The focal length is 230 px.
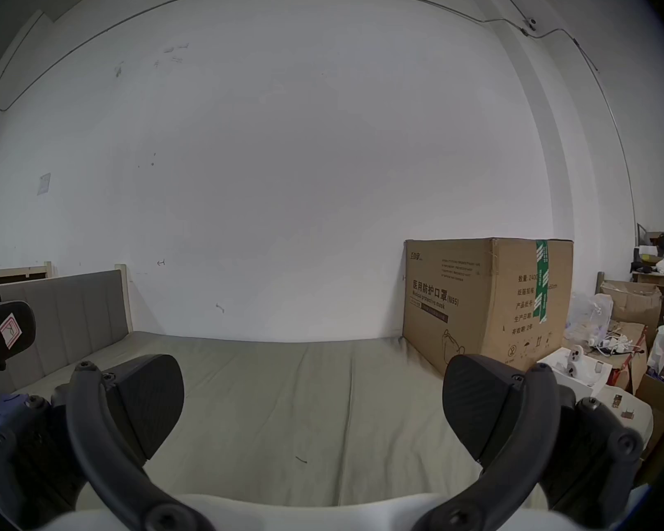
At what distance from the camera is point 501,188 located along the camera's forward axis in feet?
3.917

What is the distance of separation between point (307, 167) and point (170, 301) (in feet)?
3.255

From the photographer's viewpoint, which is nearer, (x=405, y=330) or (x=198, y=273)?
(x=198, y=273)

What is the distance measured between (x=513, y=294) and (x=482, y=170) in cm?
95.9

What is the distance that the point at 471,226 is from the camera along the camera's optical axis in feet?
3.905

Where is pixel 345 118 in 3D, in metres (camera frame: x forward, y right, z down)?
(1.050, 0.084, -0.753)

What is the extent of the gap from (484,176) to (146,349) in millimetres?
2044

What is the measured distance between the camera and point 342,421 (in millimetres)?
546

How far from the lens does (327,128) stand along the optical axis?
1044 millimetres

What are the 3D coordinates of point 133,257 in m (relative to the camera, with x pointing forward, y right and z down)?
(0.972, -1.090, -0.024)

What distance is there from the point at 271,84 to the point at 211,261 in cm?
100.4

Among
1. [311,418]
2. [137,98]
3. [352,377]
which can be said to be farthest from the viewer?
[137,98]

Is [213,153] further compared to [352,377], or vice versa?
[213,153]

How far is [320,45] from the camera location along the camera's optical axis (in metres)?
0.980

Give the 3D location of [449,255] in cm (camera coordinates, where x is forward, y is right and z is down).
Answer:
(78.0, 42.4, -3.1)

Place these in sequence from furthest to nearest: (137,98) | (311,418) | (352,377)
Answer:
(137,98), (352,377), (311,418)

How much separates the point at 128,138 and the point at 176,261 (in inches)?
34.05

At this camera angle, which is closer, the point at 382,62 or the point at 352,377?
the point at 352,377

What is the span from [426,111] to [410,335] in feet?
4.024

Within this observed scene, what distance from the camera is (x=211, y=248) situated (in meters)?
1.033

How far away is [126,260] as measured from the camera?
0.966 metres

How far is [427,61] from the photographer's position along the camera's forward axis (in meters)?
1.053

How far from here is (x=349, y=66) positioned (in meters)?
1.016
